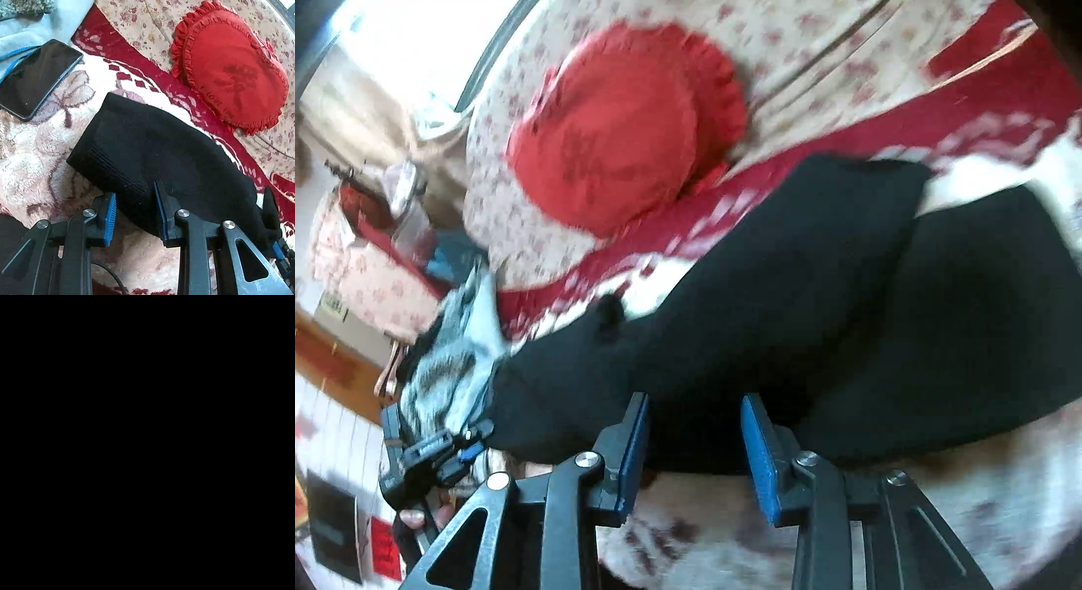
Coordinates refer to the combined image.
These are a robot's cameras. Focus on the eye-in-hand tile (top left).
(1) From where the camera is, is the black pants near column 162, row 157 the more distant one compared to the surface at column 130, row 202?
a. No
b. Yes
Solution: b. Yes
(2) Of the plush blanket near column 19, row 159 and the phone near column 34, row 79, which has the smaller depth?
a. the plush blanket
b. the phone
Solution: a. the plush blanket
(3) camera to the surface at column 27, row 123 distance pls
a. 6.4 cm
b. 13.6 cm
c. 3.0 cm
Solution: b. 13.6 cm
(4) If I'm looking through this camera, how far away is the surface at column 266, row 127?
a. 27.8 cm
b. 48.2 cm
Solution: b. 48.2 cm
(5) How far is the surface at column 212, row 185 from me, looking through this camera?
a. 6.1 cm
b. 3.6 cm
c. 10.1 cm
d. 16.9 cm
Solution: d. 16.9 cm
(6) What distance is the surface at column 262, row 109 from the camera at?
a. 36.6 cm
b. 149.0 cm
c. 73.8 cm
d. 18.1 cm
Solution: a. 36.6 cm
